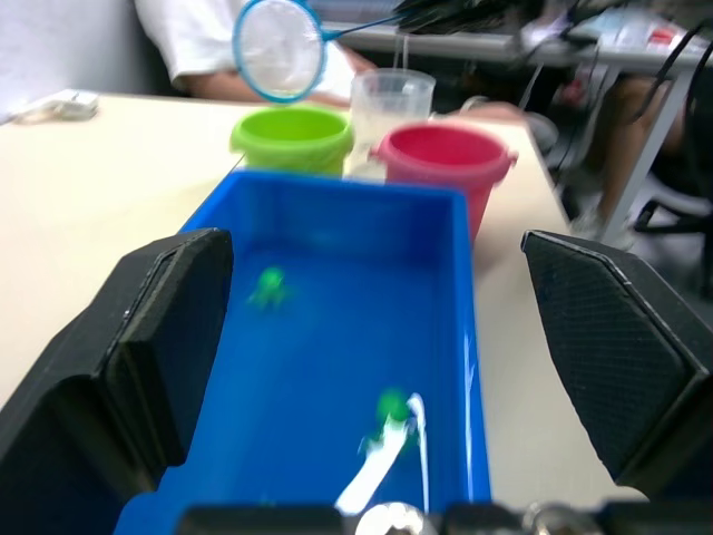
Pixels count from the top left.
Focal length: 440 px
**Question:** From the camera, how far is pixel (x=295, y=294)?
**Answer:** ~12.8 inches

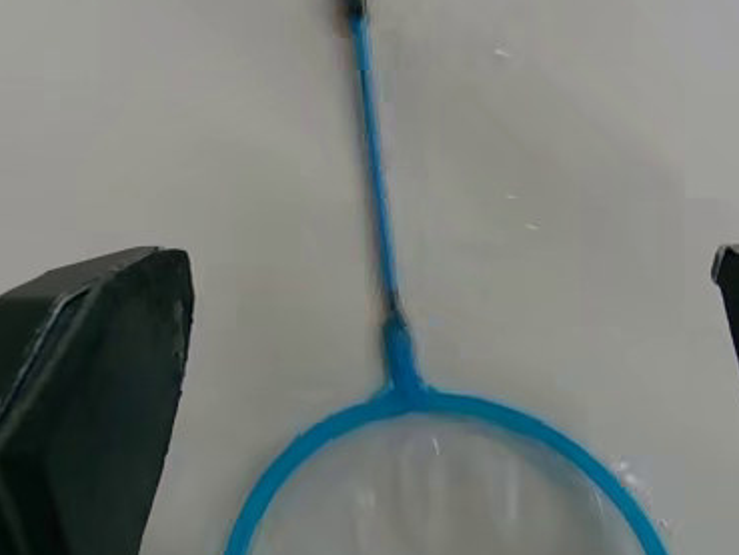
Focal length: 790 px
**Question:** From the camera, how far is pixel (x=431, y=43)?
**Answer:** ~6.2 inches

